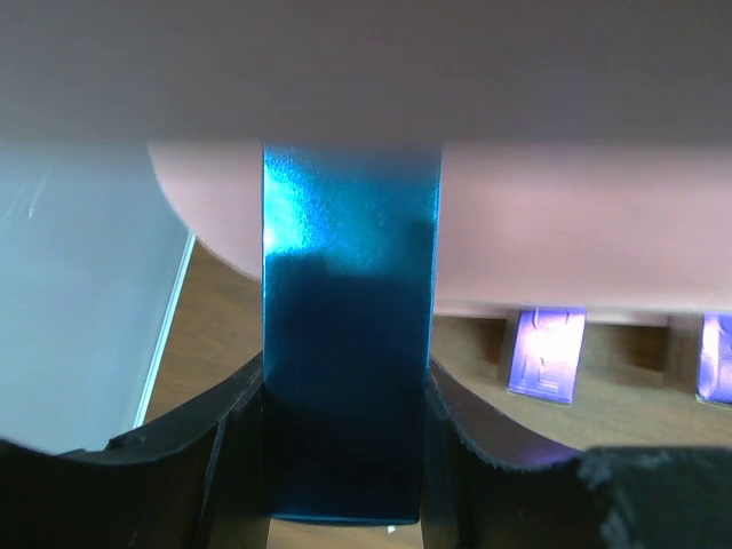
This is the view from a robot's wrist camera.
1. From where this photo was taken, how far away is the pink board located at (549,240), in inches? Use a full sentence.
Along the camera's viewing axis, the pink board located at (549,240) is 6.5 inches out.
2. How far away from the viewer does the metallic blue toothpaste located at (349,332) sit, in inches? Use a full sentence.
In this image, the depth of the metallic blue toothpaste located at (349,332) is roughly 4.1 inches.
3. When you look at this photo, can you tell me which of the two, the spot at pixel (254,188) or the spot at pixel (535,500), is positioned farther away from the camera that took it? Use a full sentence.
Of the spot at pixel (254,188) and the spot at pixel (535,500), the camera is farther from the spot at pixel (254,188).
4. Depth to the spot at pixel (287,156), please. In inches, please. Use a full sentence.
The estimated depth of the spot at pixel (287,156) from the camera is 4.0 inches.
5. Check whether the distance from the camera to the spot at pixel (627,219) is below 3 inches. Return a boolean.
False
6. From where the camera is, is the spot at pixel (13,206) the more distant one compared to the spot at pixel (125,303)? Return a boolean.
False
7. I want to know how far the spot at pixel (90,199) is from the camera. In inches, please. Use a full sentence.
From the lens, the spot at pixel (90,199) is about 12.2 inches away.
